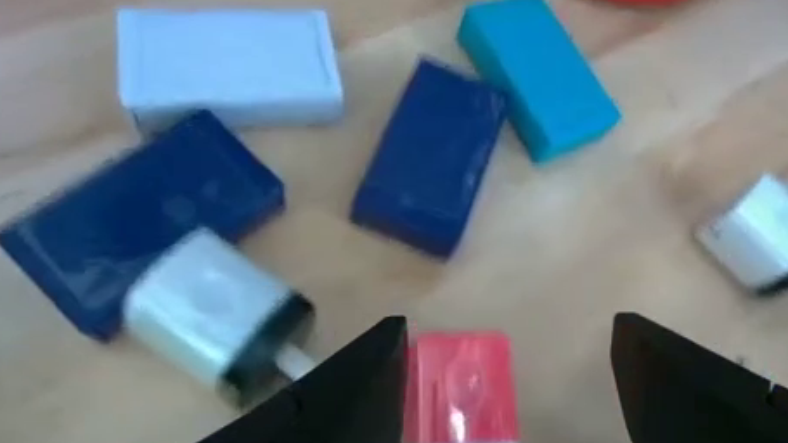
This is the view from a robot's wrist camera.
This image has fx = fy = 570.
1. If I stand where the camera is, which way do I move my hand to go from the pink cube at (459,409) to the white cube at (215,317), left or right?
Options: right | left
left
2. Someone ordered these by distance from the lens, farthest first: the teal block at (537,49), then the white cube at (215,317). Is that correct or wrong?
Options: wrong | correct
correct
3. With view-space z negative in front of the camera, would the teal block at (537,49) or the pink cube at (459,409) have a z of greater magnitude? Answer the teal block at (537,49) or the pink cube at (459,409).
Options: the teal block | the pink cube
the teal block
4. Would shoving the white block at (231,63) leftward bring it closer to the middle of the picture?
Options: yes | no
no
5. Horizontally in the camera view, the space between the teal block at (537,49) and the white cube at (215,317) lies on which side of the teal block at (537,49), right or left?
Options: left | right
left
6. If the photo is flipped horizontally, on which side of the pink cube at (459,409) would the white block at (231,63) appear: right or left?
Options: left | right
right
